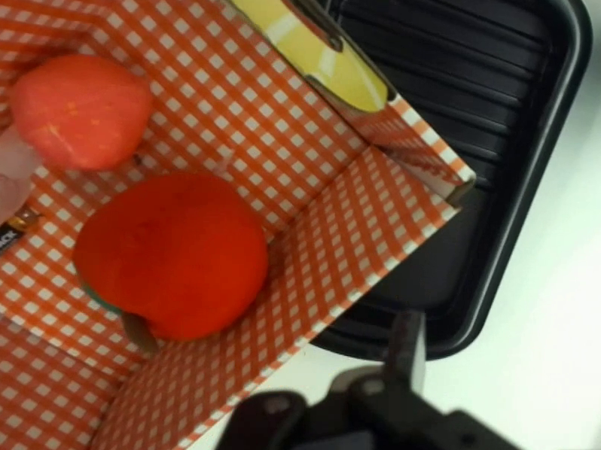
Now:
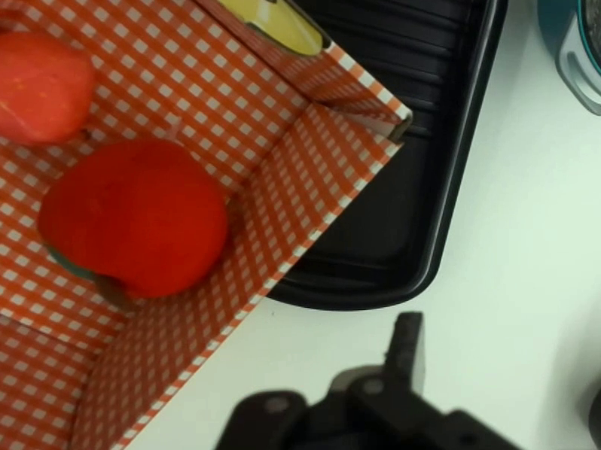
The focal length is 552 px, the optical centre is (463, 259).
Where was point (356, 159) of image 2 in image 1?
[409, 218]
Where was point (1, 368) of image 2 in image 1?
[22, 391]
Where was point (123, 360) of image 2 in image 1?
[144, 397]
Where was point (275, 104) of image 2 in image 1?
[331, 144]
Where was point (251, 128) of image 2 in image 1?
[304, 166]
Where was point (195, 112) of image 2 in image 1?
[249, 146]
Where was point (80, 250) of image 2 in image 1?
[110, 287]
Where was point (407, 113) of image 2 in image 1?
[469, 175]
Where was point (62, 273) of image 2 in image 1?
[97, 296]
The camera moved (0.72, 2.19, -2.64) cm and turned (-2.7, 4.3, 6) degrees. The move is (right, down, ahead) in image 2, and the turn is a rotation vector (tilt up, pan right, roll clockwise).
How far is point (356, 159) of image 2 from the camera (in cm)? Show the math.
Same point in image 1: (409, 218)
Lens distortion: small
Corrected for the turn = (409, 218) rotated by (2.7, -4.3, -6) degrees = (361, 199)
Disparity in y = 199 - 159 = 40 px
Pixels from centre = 199 - 259 = -60 px
Depth = (focal length * move down - pixels from centre * move ahead) / disparity = (552 * 2.19 - (-60) * (-2.64)) / 40 = (1208.88 - 158.4) / 40 = 1050.48 / 40 = 26.3 cm
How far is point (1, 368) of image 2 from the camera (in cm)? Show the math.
Same point in image 1: (22, 391)
Lens distortion: small
Corrected for the turn = (22, 391) rotated by (2.7, -4.3, -6) degrees = (-28, 421)
Disparity in y = 421 - 368 = 53 px
Pixels from centre = 421 - 259 = 162 px
Depth = (focal length * move down - pixels from centre * move ahead) / disparity = (552 * 2.19 - 162 * (-2.64)) / 53 = (1208.88 - (-427.68)) / 53 = 1636.56 / 53 = 30.9 cm
